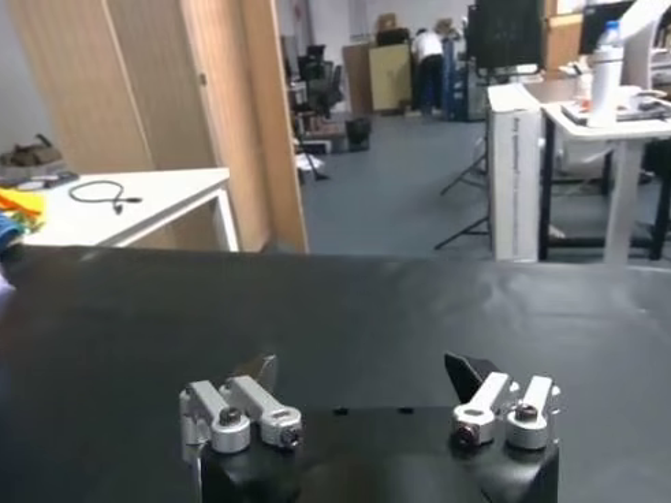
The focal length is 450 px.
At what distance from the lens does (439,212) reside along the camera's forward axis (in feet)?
10.208

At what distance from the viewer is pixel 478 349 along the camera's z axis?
426 mm

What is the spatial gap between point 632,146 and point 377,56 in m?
5.972

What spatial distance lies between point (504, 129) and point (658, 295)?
78.2cm

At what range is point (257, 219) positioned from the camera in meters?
2.503

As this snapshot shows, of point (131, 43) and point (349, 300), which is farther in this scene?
point (131, 43)

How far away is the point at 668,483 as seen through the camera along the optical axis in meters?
0.279

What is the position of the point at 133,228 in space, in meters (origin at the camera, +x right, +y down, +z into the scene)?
(-0.453, -0.050, 1.013)

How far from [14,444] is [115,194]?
0.946 meters

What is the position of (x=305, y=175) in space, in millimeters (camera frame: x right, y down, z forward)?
(-294, -743, 4446)

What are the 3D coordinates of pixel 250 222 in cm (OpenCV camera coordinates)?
(-45.5, -15.7, 243.4)

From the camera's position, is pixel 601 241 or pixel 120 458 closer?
pixel 120 458

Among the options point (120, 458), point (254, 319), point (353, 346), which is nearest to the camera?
point (120, 458)

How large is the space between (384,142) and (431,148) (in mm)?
782

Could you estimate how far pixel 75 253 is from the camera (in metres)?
0.816

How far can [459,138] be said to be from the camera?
5.204 metres

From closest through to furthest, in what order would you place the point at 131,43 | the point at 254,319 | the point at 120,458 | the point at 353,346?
the point at 120,458, the point at 353,346, the point at 254,319, the point at 131,43

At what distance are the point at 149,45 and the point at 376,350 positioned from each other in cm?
210.8

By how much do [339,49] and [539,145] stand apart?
20.002ft

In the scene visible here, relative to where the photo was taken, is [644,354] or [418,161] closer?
[644,354]

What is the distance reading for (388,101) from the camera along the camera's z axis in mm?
6878

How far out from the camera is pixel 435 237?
272.6cm

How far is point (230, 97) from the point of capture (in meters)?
2.206
